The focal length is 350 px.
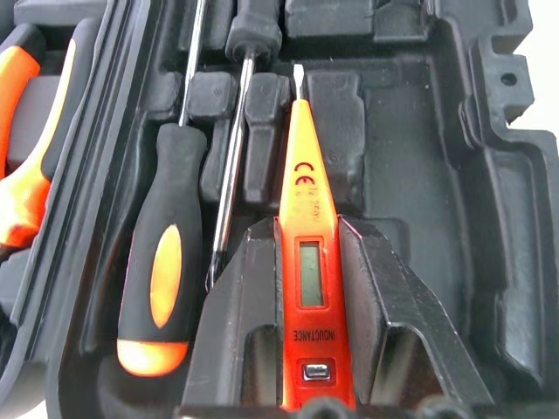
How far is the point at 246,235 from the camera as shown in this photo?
0.288 ft

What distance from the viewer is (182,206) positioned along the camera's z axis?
0.12m

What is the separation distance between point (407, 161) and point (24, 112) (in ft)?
0.51

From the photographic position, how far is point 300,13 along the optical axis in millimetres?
137

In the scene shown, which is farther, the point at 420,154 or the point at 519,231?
the point at 420,154

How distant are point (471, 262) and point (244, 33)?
0.12m

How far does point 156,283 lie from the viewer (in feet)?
0.35

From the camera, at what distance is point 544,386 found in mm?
85

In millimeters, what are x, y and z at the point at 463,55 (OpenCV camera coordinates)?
(65, -55, 119)

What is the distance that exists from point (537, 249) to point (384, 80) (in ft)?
0.27

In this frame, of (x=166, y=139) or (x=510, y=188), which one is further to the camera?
(x=166, y=139)

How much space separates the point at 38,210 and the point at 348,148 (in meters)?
0.11

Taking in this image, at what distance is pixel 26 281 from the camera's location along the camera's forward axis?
0.356 feet

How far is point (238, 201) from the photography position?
121mm

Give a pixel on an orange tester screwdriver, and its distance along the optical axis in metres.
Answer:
(307,261), 0.086 metres

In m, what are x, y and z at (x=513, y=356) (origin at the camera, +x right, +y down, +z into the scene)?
(0.061, 0.037, 0.088)

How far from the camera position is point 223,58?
0.15 meters

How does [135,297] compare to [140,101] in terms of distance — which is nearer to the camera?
[135,297]
